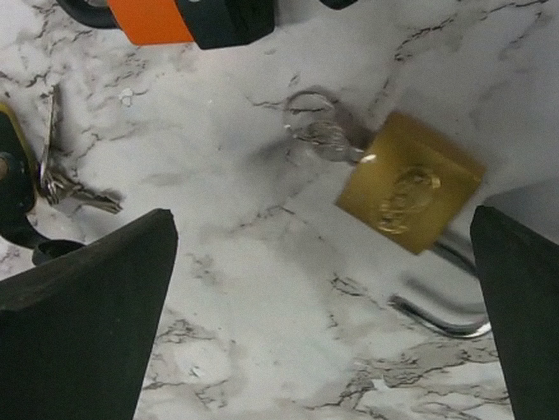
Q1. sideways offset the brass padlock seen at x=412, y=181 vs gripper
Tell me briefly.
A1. Something like 2.5 cm to the right.

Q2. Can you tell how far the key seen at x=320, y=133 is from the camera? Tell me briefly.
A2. 15.6 cm, roughly.

